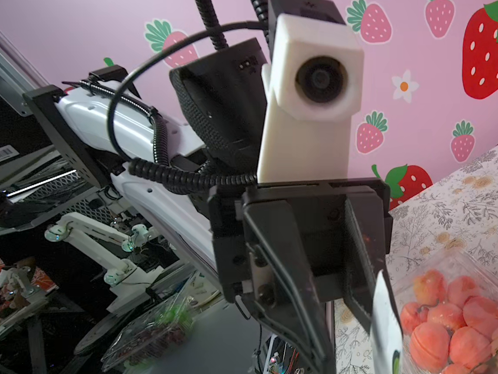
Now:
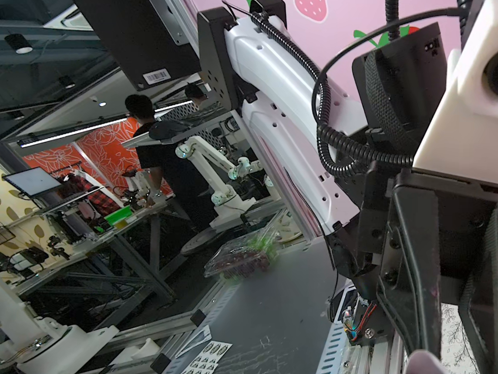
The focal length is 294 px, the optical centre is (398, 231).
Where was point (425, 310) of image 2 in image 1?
moved
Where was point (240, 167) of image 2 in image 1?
[136, 236]
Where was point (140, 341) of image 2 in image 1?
out of view
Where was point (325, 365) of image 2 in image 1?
out of view
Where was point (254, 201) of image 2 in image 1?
[160, 269]
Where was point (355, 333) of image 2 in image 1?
out of view
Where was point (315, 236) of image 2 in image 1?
hidden
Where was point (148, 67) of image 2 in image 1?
out of view
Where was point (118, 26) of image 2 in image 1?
out of view
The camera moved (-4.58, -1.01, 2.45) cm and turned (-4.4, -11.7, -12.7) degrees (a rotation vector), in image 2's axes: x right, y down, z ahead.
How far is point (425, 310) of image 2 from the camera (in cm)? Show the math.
In image 1: it moved, so can't triangulate
Estimated depth ~ 11.7 cm
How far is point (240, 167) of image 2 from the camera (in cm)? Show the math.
In image 1: (136, 236)
Lens distortion: small
With the camera's turn undone = (136, 236) rotated by (4.4, 11.7, 12.7) degrees = (233, 170)
Shift in x = 233 - 240 = -7 px, too small to triangulate
Estimated depth ~ 122.6 cm
